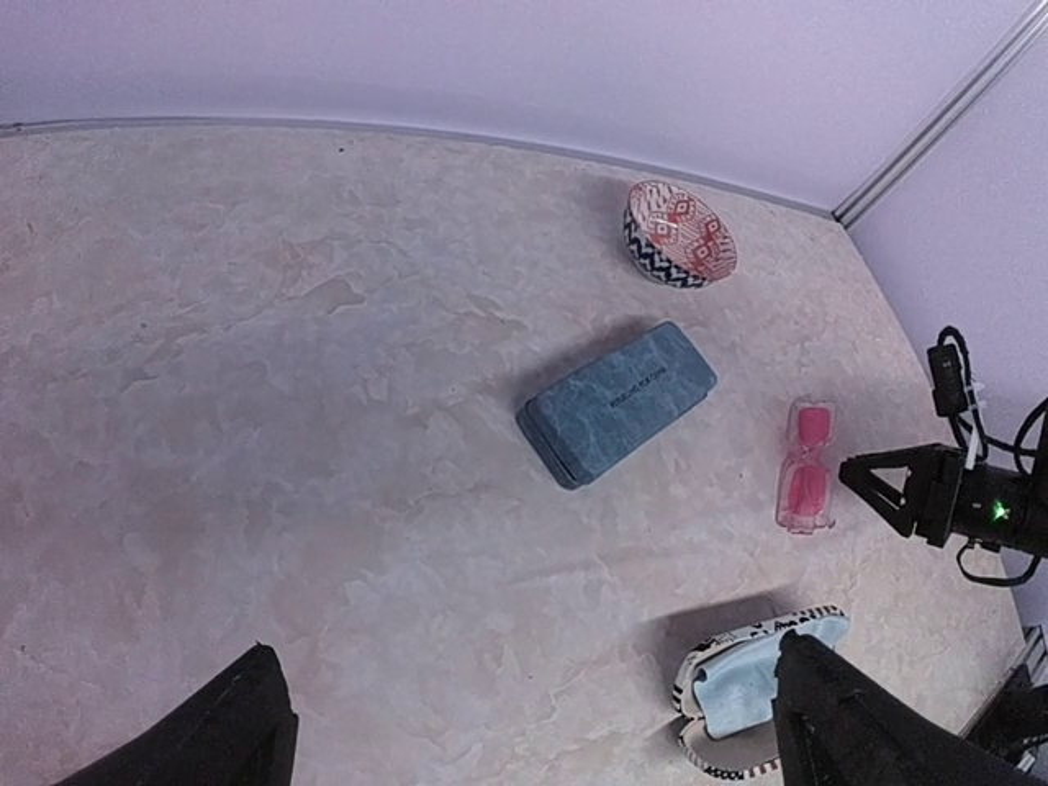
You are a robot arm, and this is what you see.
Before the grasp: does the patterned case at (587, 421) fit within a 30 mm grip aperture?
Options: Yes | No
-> No
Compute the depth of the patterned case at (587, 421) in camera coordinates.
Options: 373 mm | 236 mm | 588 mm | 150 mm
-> 373 mm
